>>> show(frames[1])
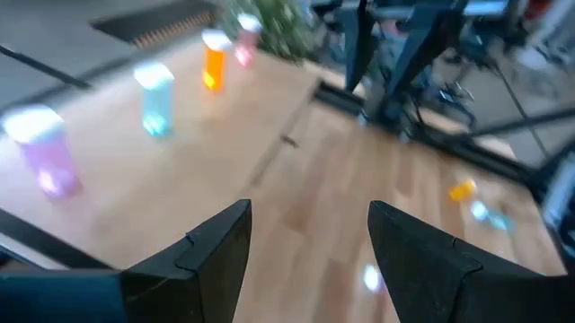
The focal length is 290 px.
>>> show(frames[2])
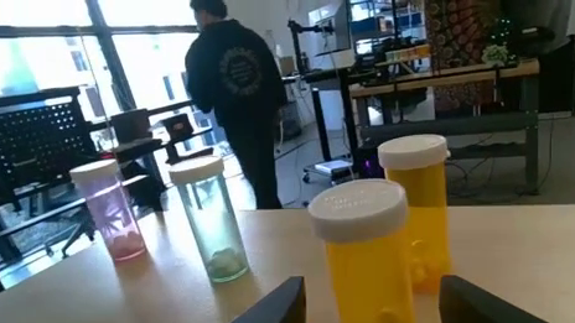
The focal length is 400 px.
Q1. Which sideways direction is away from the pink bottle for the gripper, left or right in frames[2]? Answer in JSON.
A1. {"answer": "right"}

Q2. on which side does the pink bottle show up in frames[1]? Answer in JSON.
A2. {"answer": "left"}

